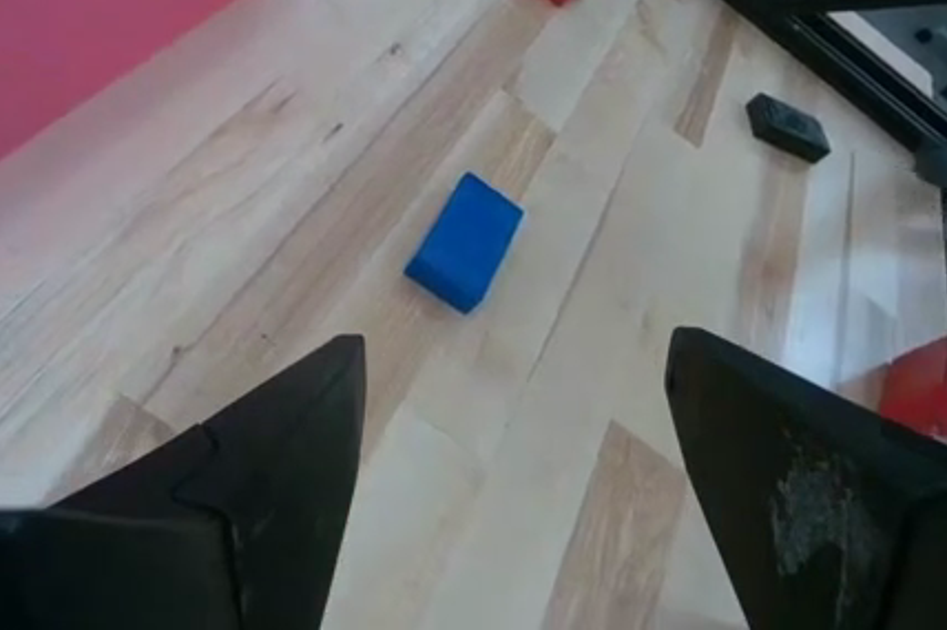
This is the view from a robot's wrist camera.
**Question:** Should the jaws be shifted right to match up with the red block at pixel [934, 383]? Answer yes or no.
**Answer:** yes

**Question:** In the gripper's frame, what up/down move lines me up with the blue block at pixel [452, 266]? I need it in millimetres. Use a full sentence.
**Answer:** The gripper's vertical error to the blue block at pixel [452, 266], expressed in its own frame, is 64 mm down.

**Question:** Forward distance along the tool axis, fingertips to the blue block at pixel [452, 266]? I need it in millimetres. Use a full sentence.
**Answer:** The forward distance from the fingertips along the gripper's axis to the blue block at pixel [452, 266] is 198 mm.

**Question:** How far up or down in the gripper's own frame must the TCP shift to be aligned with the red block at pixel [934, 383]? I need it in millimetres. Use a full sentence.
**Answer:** The TCP, moving up or down in the gripper's own frame to center on the red block at pixel [934, 383], needs to go 158 mm down.

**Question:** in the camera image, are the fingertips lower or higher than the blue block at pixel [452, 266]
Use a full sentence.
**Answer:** The fingertips are lower in the camera image.

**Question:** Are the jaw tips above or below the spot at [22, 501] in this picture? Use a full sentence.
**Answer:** The jaw tips appear above the spot at [22, 501] in the picture.

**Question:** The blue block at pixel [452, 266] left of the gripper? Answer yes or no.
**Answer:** yes

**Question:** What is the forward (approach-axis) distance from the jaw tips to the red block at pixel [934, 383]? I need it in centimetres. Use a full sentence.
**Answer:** Ignoring sideways offset, the red block at pixel [934, 383] is ahead of the fingertips along the gripper's axis by 25.4 cm.

